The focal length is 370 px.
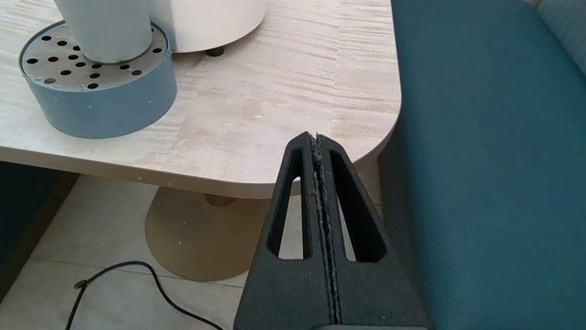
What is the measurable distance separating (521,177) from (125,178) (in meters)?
0.683

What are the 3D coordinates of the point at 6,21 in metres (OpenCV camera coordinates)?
(-0.328, -0.164, 0.410)

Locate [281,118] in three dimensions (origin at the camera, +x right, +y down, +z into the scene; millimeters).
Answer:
(-9, -42, 335)

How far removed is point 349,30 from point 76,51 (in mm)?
293

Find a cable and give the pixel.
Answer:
(154, 275)

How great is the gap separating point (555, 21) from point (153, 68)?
1.258 m

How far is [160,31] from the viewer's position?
12.91 inches

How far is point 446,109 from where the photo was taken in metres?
0.809

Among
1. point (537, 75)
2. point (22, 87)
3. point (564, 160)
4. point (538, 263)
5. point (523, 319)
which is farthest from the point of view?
point (537, 75)

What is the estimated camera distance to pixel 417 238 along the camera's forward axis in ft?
2.106

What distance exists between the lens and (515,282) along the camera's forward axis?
0.561 metres

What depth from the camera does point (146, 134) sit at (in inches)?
12.22

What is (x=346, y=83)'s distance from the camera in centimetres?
37.7

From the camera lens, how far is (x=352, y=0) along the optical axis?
1.621ft

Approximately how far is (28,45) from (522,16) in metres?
1.245

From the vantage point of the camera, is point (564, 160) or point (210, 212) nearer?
point (564, 160)

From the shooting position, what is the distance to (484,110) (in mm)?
815

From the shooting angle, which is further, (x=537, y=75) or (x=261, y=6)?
(x=537, y=75)
